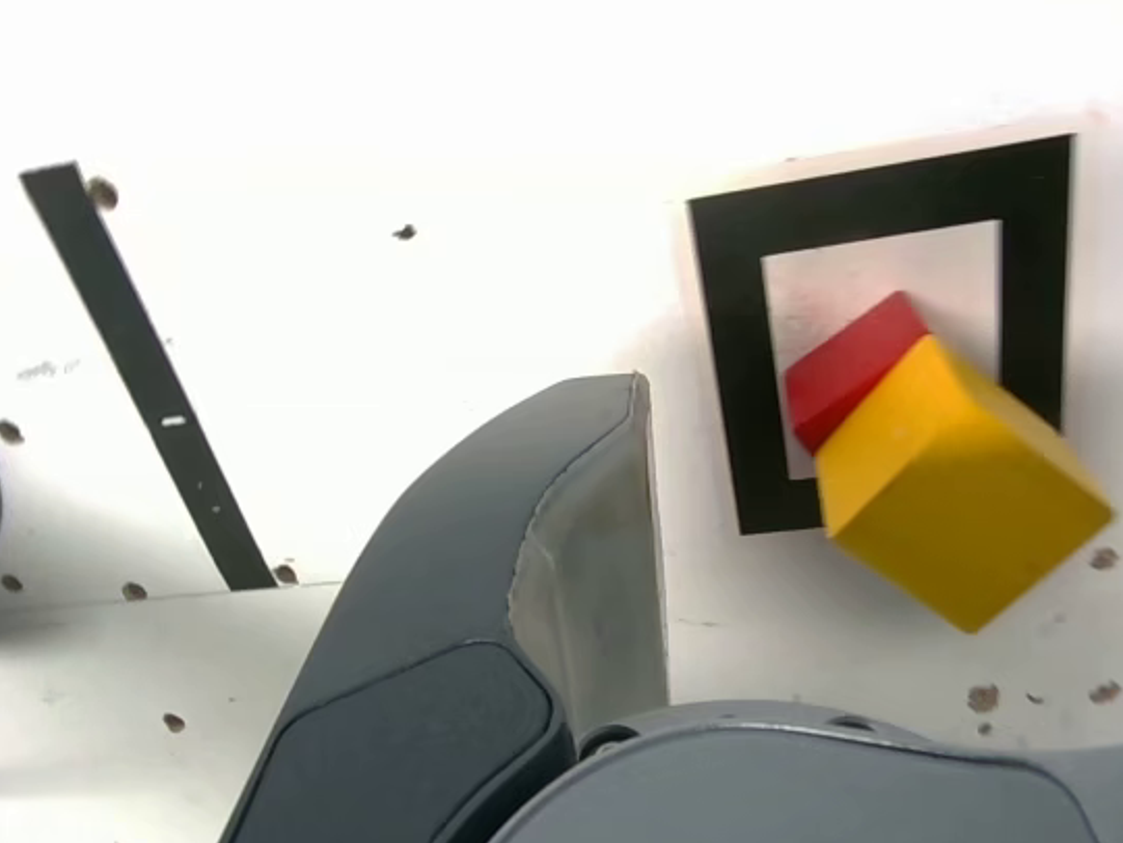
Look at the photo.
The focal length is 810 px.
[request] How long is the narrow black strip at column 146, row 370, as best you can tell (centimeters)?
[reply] 14.7 cm or so.
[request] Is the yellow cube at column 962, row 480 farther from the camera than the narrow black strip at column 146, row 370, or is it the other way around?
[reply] The narrow black strip, I'd say.
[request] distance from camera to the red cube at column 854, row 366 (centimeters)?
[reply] Looks like 20.4 cm.
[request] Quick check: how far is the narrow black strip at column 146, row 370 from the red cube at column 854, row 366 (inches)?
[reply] roughly 8.6 in
